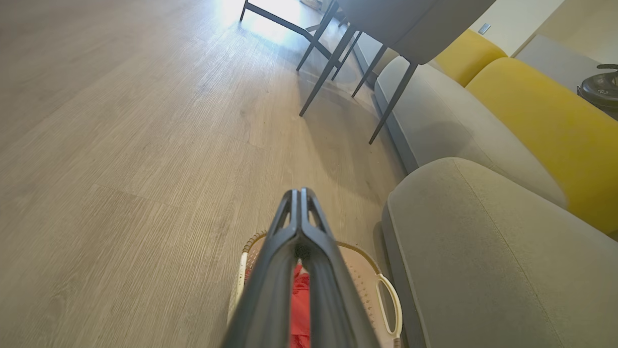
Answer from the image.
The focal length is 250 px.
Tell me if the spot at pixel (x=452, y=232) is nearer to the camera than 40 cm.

No

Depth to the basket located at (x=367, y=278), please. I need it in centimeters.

Approximately 52.0 cm

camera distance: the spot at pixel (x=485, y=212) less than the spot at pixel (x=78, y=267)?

No

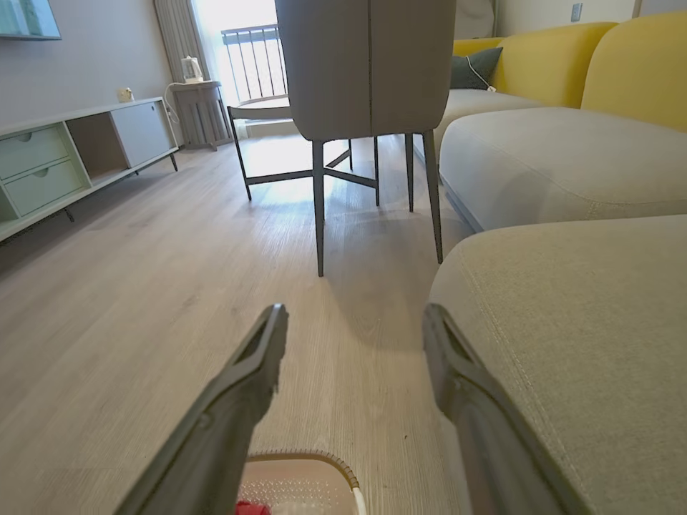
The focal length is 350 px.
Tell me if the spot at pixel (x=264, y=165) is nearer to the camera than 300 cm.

Yes

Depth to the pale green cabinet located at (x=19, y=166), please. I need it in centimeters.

Approximately 147.7 cm

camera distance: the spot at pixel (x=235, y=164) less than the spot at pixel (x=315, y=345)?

No

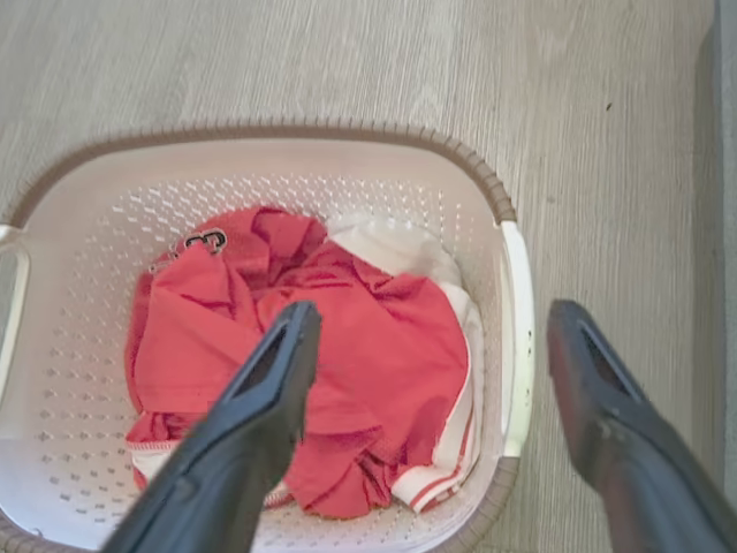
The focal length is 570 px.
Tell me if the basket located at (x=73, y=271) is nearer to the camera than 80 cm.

Yes

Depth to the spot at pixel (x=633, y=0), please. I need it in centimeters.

Approximately 48.0 cm

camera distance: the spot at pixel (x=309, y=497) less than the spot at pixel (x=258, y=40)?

Yes

